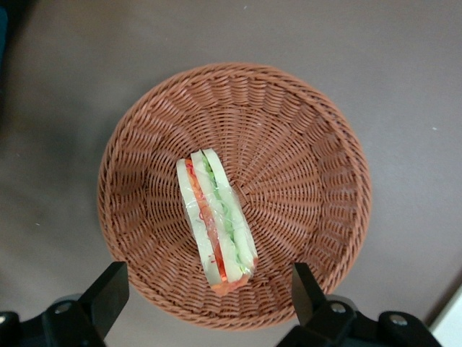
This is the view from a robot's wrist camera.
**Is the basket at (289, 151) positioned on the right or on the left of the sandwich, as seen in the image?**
Right

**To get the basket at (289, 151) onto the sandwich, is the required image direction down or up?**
Down

